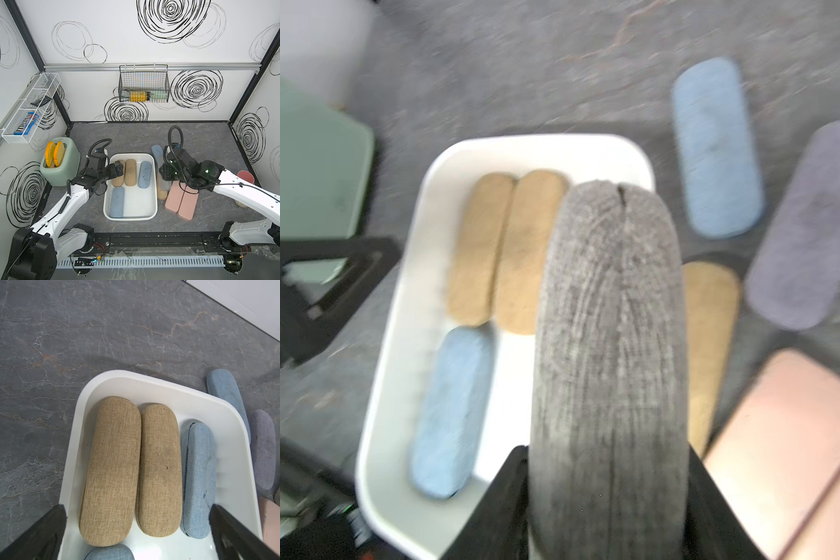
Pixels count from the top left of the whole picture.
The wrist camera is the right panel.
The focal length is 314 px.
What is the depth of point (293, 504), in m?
0.398
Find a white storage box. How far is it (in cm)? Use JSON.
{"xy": [394, 340], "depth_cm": 32.0}
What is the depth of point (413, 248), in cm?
33.7
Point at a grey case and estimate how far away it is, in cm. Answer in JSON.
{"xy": [606, 315], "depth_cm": 6.9}
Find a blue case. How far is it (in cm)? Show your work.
Pixel: (716, 145)
Endpoints: (702, 61), (730, 236)
Size in pixels = sqrt((730 - 702)^2 + (236 - 61)^2) = 177 px
Physical size: about 15.9 cm
Depth = focal length * physical size / size in pixels = 314 * 15.9 / 177 = 28.2 cm
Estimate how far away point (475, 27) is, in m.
0.467
